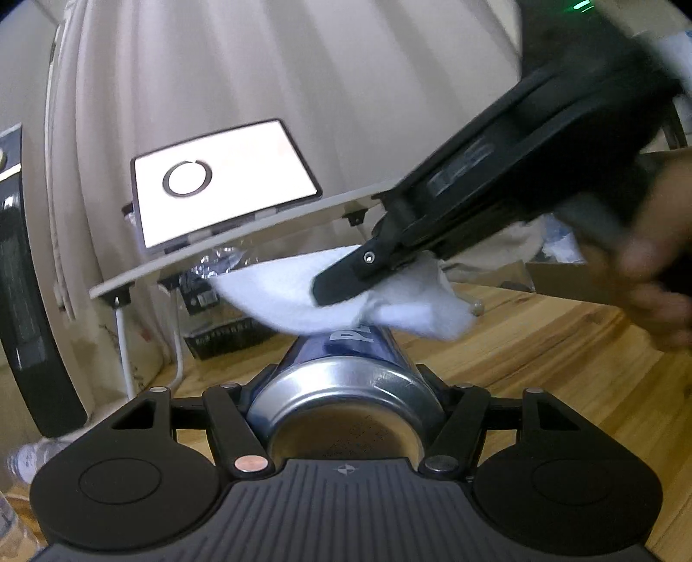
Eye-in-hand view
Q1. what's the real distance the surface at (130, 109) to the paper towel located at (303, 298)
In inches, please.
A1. 34.0 inches

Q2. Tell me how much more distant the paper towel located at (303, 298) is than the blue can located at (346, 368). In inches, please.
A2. 2.0 inches

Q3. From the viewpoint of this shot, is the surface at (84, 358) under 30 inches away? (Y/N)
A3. Y

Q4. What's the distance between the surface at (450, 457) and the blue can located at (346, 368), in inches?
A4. 1.6 inches

